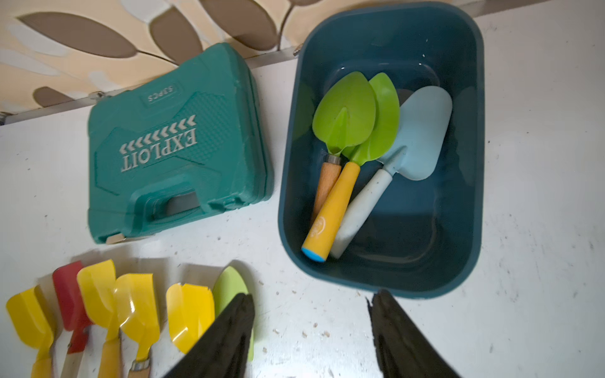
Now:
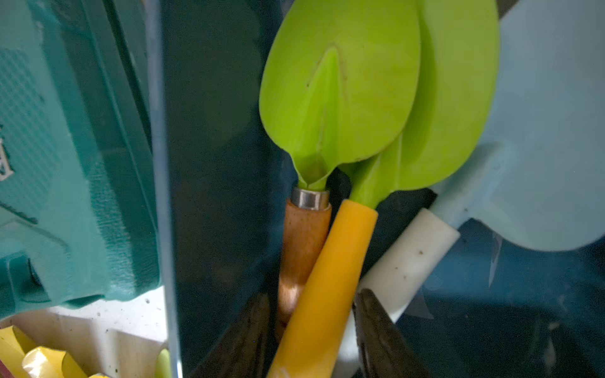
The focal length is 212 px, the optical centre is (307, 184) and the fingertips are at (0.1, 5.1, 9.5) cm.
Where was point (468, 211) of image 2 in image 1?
[395, 168]
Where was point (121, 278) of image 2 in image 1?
[249, 186]
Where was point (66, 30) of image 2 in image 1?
[242, 90]
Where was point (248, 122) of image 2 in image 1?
[309, 130]
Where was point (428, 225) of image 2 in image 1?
[381, 173]
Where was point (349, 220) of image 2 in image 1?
[349, 167]
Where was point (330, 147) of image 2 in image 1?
[342, 142]
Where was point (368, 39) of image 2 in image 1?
[357, 106]
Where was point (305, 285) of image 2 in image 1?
[329, 193]
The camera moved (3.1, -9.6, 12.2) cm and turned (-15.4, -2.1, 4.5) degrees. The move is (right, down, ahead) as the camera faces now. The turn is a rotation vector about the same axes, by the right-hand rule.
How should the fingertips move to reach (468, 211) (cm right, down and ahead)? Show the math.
In image 1: (395, 168)
Lens distortion: small
Corrected for the turn = (395, 168) rotated by (15.4, 2.1, -4.5) degrees = (406, 99)
Parallax in y = 99 - 211 = -112 px
Pixels from centre = 99 - 184 = -85 px
Depth = (focal length * move down - pixels from centre * move ahead) / parallax = (212 * (-9.6) - (-85) * 12.2) / (-112) = (-2035.2 - (-1037)) / (-112) = -998.2 / (-112) = 8.9 cm
Right of the camera = (x - centre x) * depth / focal length = (468 - 307) * 8.9 / 212 = 6.8 cm
Down from the camera = (y - centre y) * depth / focal length = (211 - 184) * 8.9 / 212 = 1.1 cm
From the fingertips = (right, down, depth) - fingertips = (6.8, 1.1, 8.9) - (0.1, 5.1, 9.5) = (6.7, -4.0, -0.6) cm
Between the fingers? no
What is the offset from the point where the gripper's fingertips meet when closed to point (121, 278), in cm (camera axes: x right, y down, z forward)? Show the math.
In image 1: (249, 186)
Lens distortion: small
Corrected for the turn = (249, 186) rotated by (15.4, 2.1, -4.5) degrees = (254, 133)
Parallax in y = 133 - 278 = -145 px
Pixels from centre = 133 - 184 = -51 px
Depth = (focal length * move down - pixels from centre * move ahead) / parallax = (212 * (-9.6) - (-51) * 12.2) / (-145) = (-2035.2 - (-622.2)) / (-145) = -1413 / (-145) = 9.7 cm
Right of the camera ≈ -8.5 cm
Down from the camera ≈ 4.1 cm
From the fingertips = (right, down, depth) - fingertips = (-8.5, 4.1, 9.7) - (0.1, 5.1, 9.5) = (-8.6, -1.0, 0.2) cm
Between the fingers? no
